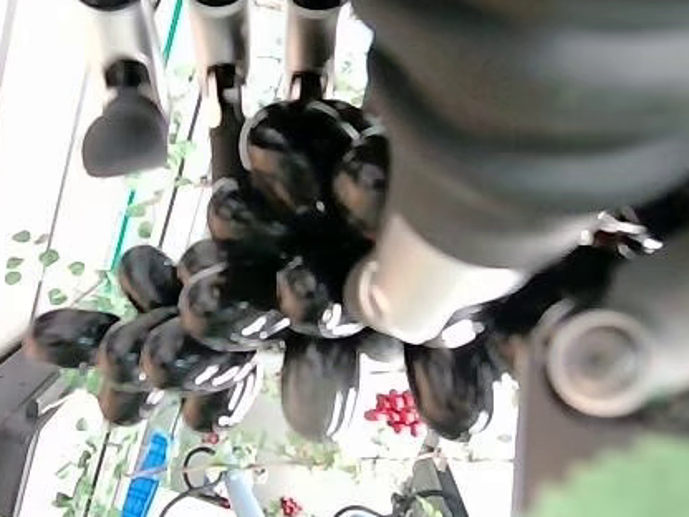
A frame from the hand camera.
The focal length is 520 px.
From the spot at x=681, y=499, how far is the spot at x=542, y=12?
1: 3.6 cm
2: 7.1 cm
3: 28.2 cm
4: 14.1 cm

2

In terms of distance from the camera, by what margin does the spot at x=514, y=373 exceed the spot at x=638, y=358?
1: 18.5 cm
2: 5.3 cm
3: 9.9 cm
4: 2.8 cm

4

In this picture, how far from the camera is the spot at x=515, y=496?
1: 10.3 cm
2: 16.5 cm
3: 6.4 cm
4: 4.0 cm

1

Is the spot at x=542, y=12 more remote from the camera than the spot at x=313, y=226?
1: Yes
2: No

2

Depth to the spot at x=681, y=499, please.
1: 16.6 cm
2: 8.1 cm

2

